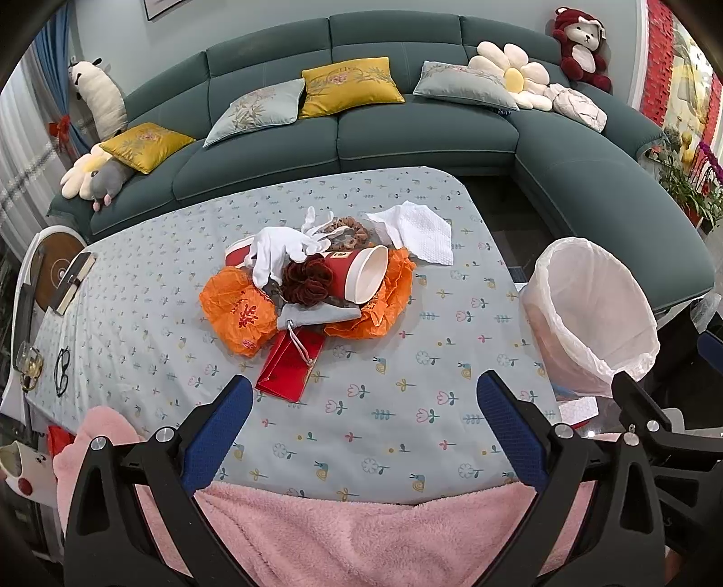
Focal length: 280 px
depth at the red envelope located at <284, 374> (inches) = 12.2
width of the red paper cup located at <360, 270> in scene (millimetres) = 69
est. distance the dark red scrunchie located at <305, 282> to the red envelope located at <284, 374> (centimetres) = 11.3
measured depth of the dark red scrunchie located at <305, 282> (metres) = 0.335
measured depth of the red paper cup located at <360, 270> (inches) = 12.6
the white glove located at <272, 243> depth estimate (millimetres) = 373
